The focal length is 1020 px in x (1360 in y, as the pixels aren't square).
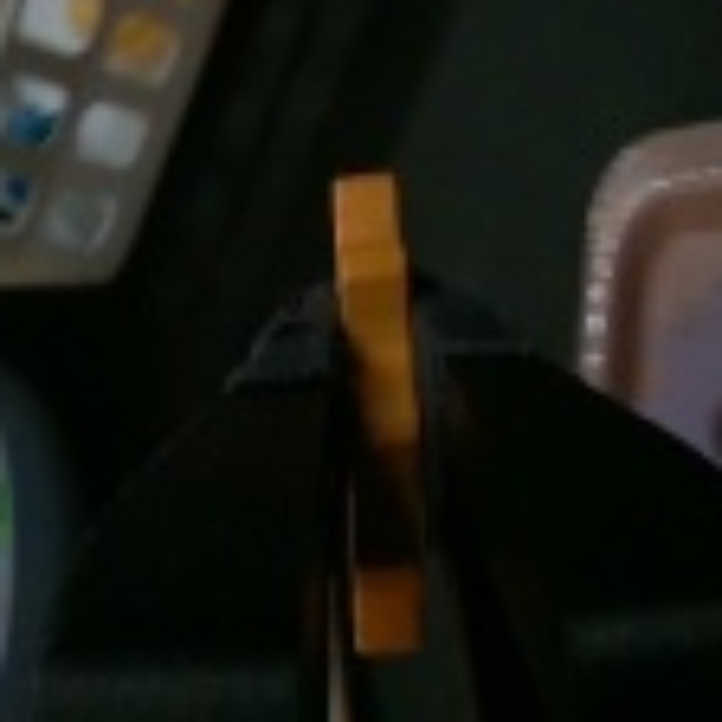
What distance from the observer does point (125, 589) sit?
7.8 centimetres

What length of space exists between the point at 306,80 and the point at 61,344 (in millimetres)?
151

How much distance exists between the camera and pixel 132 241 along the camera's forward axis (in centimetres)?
38.4

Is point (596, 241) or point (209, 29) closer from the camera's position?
point (596, 241)

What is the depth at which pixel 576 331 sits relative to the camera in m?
0.276

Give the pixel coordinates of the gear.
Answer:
(377, 415)

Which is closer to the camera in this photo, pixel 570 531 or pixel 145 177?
pixel 570 531

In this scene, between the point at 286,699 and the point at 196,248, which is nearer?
the point at 286,699

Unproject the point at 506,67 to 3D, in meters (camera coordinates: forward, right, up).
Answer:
(0.298, 0.043, 0.065)

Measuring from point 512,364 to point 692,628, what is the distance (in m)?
0.040

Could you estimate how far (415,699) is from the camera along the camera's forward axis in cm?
30.2

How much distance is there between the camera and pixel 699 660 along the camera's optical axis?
7.4 cm

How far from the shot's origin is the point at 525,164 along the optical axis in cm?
29.1

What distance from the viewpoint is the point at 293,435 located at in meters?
0.101

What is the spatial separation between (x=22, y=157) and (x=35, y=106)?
1.3cm

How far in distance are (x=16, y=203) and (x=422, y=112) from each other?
0.452 ft

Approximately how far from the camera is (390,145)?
32.3 cm

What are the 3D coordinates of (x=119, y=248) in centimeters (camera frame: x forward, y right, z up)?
(38.0, -9.2, 3.2)
